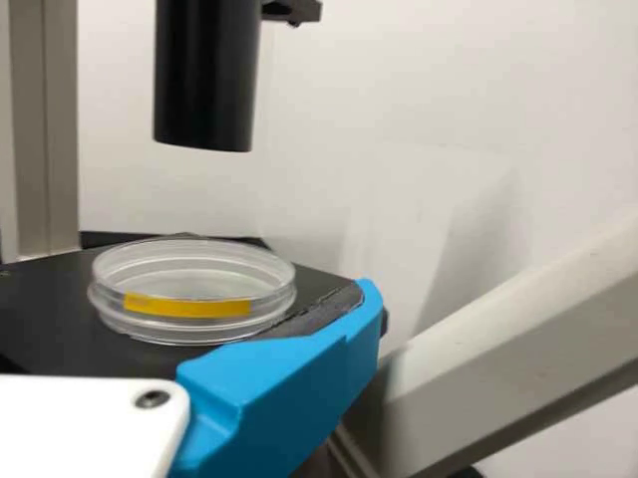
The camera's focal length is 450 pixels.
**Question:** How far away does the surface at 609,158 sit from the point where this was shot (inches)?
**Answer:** Looks like 11.5 in.

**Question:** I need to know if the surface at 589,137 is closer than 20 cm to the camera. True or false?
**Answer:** false

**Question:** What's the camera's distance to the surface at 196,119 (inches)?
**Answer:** Estimated at 7.5 in.

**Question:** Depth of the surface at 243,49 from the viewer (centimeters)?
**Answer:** Looks like 19.0 cm.

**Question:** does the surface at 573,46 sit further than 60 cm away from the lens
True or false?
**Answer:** false

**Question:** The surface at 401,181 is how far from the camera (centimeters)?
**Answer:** The camera is 48.7 cm from the surface at 401,181.

